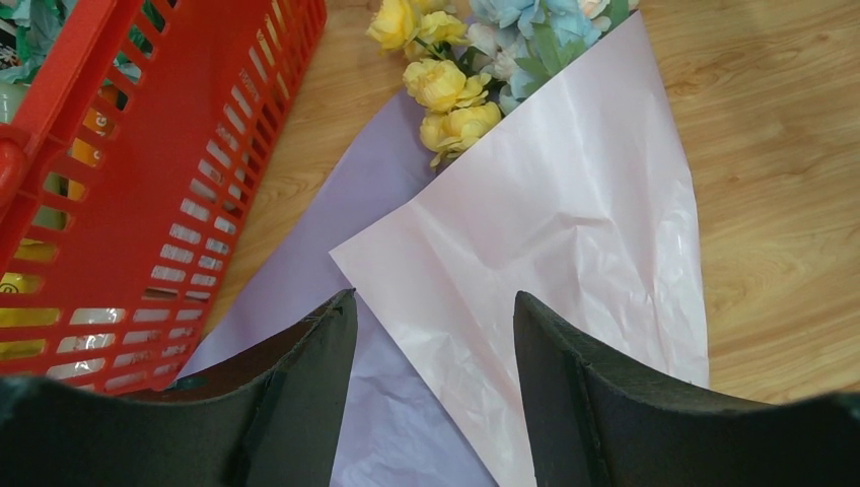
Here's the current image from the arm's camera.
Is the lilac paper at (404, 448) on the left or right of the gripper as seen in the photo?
left
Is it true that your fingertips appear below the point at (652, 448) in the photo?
no
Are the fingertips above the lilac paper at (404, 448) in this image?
yes
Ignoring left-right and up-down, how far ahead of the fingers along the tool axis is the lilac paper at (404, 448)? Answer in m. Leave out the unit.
0.01
